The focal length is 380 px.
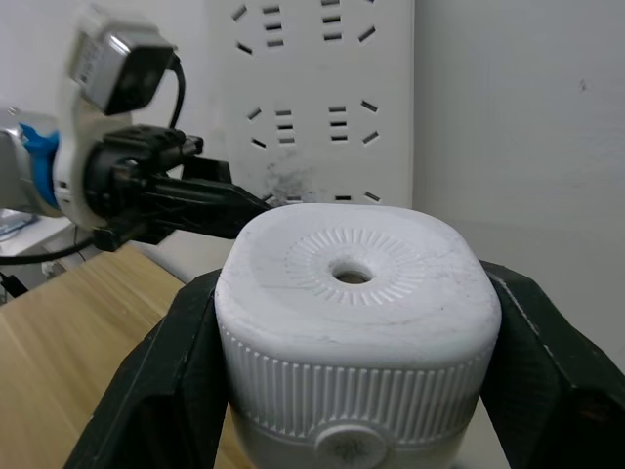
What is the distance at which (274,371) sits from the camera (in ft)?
0.207

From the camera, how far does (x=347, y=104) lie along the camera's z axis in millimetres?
164

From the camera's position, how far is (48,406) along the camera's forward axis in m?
0.408

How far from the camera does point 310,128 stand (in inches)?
6.86

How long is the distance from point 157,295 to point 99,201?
1.223 ft

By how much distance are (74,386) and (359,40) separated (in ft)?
1.542

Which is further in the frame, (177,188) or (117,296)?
(117,296)

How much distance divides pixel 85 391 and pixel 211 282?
439 mm

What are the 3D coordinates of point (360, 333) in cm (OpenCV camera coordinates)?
(0.8, 1.6, 6.2)

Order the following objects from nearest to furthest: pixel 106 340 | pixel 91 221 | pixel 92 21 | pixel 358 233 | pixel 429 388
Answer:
1. pixel 429 388
2. pixel 358 233
3. pixel 92 21
4. pixel 91 221
5. pixel 106 340

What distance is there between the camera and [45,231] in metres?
0.791

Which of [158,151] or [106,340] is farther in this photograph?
[106,340]

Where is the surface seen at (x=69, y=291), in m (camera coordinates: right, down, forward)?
(-0.369, 0.081, 0.565)

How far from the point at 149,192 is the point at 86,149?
1.53 inches

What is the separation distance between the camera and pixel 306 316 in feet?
0.215

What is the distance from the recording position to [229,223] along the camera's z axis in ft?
0.593

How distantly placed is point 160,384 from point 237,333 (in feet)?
0.046

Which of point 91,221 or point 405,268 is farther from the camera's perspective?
point 91,221

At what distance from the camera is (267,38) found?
0.522ft

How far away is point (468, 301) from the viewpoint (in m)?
0.070

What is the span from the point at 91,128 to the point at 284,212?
0.450 feet

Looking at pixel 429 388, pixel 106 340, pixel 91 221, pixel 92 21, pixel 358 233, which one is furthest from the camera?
pixel 106 340

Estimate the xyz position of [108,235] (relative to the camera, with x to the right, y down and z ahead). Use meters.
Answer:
(-0.097, -0.001, 0.177)
